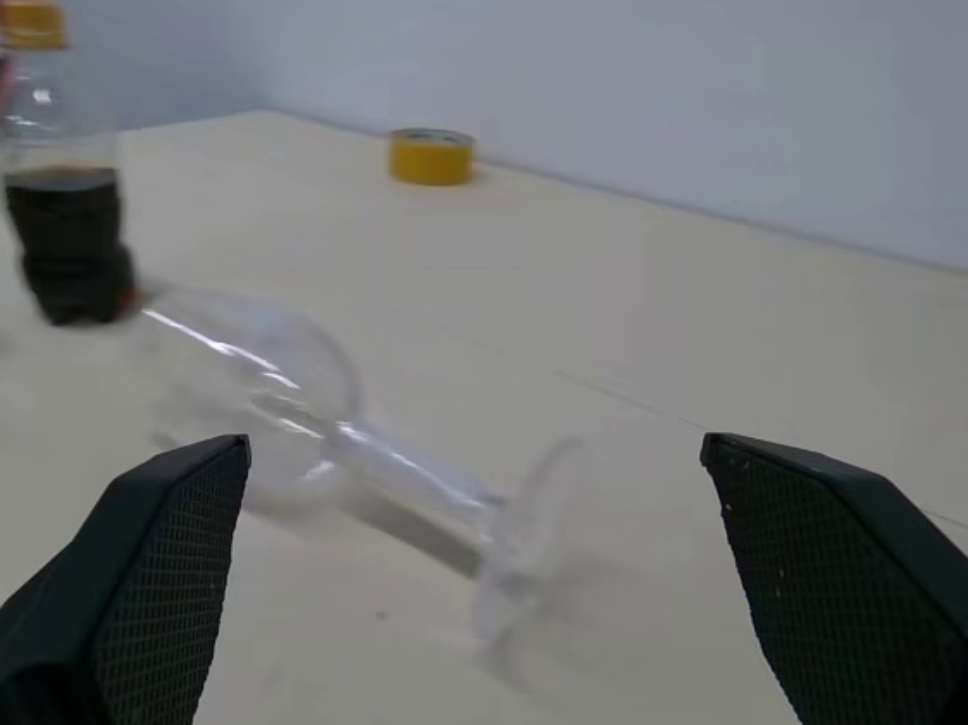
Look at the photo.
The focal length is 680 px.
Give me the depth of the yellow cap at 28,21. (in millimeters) 312
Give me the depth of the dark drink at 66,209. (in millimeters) 344
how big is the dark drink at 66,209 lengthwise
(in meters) 0.086
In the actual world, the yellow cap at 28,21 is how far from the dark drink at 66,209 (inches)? 3.4
